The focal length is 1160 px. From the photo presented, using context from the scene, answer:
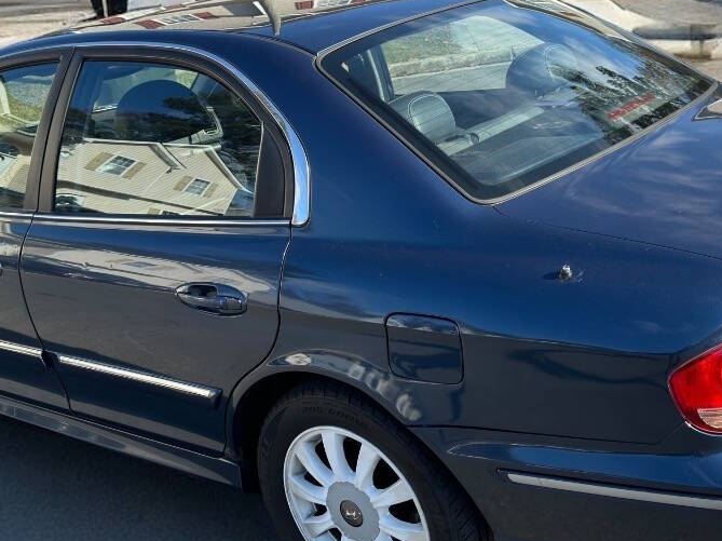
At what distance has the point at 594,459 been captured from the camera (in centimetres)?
267

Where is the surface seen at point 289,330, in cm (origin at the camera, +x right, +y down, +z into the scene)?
(-19, 16, 308)

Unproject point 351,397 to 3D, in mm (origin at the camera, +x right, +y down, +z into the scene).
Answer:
(-25, 335, 3033)

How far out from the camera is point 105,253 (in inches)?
138

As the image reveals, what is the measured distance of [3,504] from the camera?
4164 millimetres

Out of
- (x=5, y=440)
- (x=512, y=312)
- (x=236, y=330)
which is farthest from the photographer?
(x=5, y=440)

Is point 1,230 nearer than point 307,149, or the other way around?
point 307,149

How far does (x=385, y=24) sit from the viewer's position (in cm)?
357

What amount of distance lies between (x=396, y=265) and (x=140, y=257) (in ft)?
2.98

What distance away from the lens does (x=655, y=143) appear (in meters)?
3.35

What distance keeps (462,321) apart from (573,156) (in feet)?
2.43

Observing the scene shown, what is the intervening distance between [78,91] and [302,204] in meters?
1.04

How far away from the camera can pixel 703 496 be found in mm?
2562

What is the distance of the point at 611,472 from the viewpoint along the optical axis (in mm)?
2649

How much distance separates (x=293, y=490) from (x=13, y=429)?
1.89 meters

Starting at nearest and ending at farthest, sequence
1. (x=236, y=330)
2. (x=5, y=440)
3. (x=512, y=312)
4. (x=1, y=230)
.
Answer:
(x=512, y=312) < (x=236, y=330) < (x=1, y=230) < (x=5, y=440)

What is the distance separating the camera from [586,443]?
2.67 metres

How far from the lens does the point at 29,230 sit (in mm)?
3754

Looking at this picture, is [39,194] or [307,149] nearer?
[307,149]

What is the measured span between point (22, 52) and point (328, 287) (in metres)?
1.65

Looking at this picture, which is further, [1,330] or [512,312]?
[1,330]

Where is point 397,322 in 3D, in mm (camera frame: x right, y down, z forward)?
(92, 129, 2864)

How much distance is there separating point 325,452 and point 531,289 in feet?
2.76
